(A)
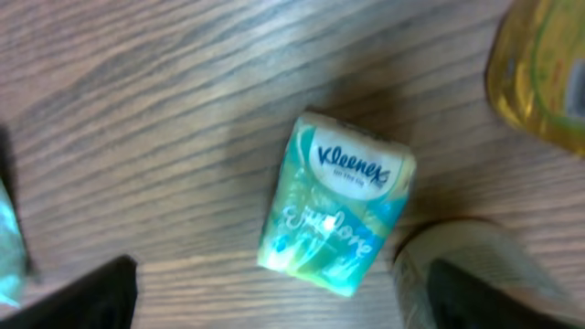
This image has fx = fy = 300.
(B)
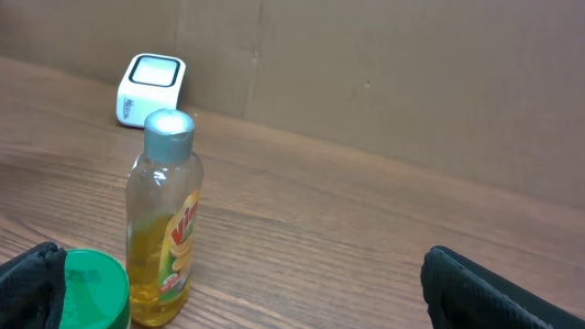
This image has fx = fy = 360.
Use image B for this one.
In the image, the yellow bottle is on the left.
